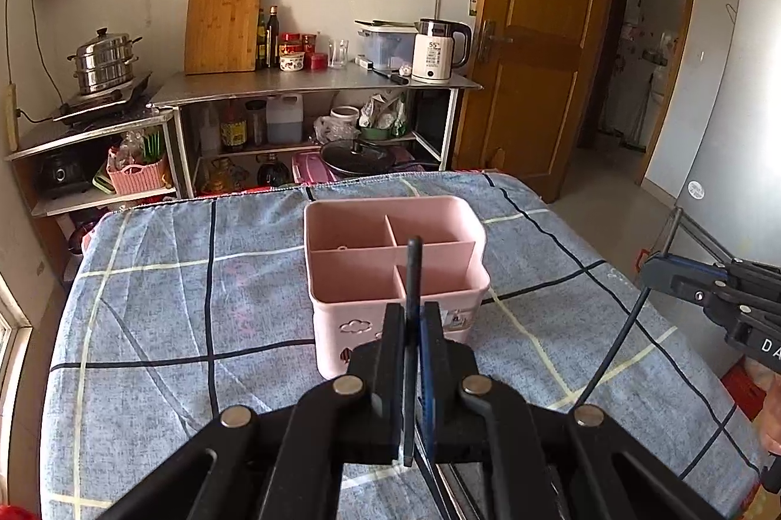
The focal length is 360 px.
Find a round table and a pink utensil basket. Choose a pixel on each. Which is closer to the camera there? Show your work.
Round table: pixel (178, 286), depth ≈ 37.0 cm
Pink utensil basket: pixel (393, 250), depth ≈ 29.8 cm
Comparison: 29.8 < 37.0
Closer to the camera: pink utensil basket
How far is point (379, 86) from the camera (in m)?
1.159
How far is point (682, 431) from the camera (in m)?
0.258
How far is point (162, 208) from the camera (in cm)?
48.4
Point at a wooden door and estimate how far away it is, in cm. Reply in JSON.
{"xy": [539, 10], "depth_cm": 131.7}
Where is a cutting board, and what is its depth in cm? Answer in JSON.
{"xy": [223, 21], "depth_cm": 113.3}
